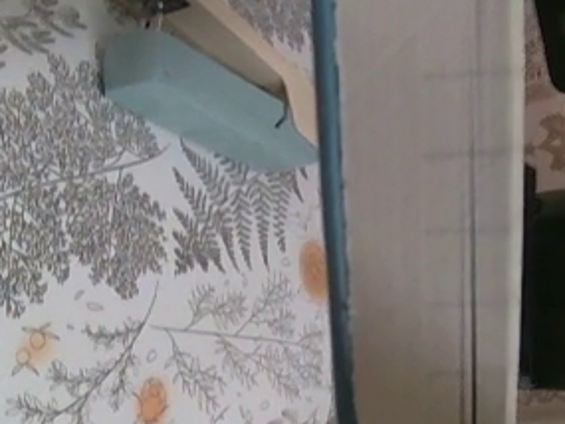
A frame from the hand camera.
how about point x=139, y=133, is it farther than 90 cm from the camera no
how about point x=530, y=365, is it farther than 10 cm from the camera yes
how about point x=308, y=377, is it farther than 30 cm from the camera yes
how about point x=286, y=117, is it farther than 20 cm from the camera yes
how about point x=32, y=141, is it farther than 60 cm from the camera no
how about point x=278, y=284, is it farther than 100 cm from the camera no
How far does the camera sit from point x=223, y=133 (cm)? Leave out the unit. 41.1
